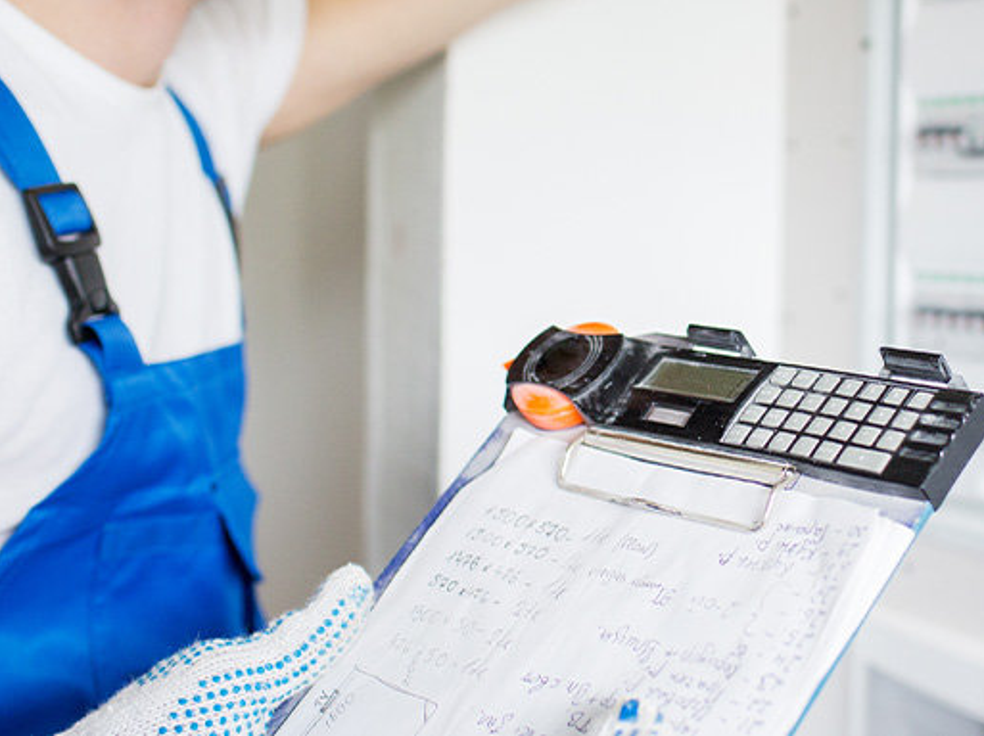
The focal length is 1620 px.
Need to know if the calculator keypad at pixel (846,420) is further from the camera than the black plastic buckle at pixel (71,261). Yes or no? no
Need to know if the spot at pixel (71,468) is further from the camera than the metal clipboard clip at pixel (679,460). Yes or no? yes
Need to know if the spot at pixel (975,242) is further from the camera than the calculator at pixel (768,403). Yes or no? yes
Need to know if the spot at pixel (843,577) is further from the camera than the calculator display screen at pixel (699,380). Yes or no? no
The calculator keypad at pixel (846,420) to the black plastic buckle at pixel (71,261), how far? Use centimeters. roughly 42.9 centimeters
Can you tell how far the spot at pixel (770,556) is from the camera? Use centimeters. roughly 69.4 centimeters
how far is the calculator display screen at pixel (699,380) from the calculator at pixel (768,403) in real life
Use centimeters. roughly 4.8 centimeters
What's the as-the-crow-flies distance from the metal clipboard clip at pixel (679,460) to the spot at pixel (843,577)? Use centimeters. roughly 11.7 centimeters
